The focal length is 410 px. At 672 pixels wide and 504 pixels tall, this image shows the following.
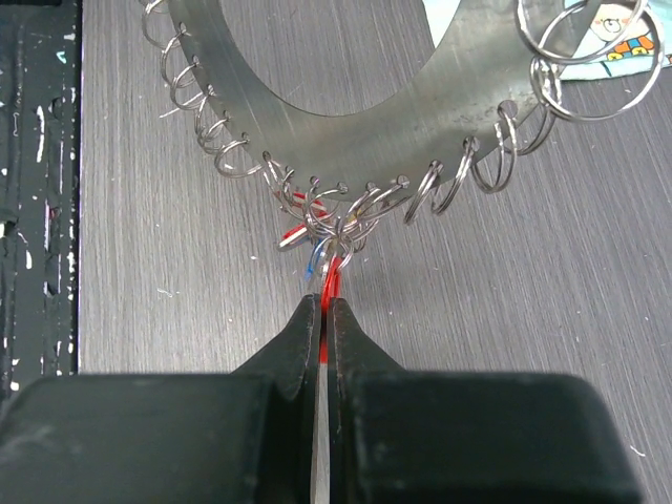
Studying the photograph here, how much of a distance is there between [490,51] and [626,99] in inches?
15.27

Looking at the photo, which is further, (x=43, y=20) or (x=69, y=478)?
(x=43, y=20)

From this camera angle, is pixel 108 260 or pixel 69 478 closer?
pixel 69 478

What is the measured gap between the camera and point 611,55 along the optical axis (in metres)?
0.388

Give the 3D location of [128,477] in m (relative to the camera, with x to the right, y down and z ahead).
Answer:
(-0.015, 0.016, 0.030)

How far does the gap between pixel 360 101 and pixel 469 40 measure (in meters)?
0.274

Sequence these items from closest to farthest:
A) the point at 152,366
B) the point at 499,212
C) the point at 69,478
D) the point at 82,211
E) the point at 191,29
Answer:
the point at 69,478, the point at 191,29, the point at 152,366, the point at 82,211, the point at 499,212

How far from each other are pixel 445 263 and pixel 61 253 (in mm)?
292

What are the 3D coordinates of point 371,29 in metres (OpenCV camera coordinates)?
(0.038, -0.210, 0.379)

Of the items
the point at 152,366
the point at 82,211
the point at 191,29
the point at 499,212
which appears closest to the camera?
the point at 191,29

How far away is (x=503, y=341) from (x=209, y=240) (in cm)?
23.8

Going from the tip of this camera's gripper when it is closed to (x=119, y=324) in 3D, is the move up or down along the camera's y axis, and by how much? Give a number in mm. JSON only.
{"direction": "down", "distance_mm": 31}

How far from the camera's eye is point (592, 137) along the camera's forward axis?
370 mm

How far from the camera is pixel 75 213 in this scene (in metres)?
0.312

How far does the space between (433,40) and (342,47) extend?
0.281ft

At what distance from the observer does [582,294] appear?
331mm

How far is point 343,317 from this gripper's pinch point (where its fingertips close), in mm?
32

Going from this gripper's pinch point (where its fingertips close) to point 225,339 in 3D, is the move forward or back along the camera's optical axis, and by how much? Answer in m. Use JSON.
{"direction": "forward", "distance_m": 0.149}

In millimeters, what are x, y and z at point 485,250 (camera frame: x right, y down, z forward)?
(126, -5, 333)

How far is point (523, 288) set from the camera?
1.075 feet

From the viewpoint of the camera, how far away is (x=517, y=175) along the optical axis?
0.353 meters

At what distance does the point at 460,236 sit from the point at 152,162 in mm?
254

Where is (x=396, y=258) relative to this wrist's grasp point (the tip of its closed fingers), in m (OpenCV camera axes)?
(0.054, -0.016, 0.175)

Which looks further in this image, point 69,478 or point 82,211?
point 82,211

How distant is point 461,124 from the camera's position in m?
0.112

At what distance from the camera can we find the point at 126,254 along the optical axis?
1.008 feet

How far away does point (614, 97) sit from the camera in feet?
1.257
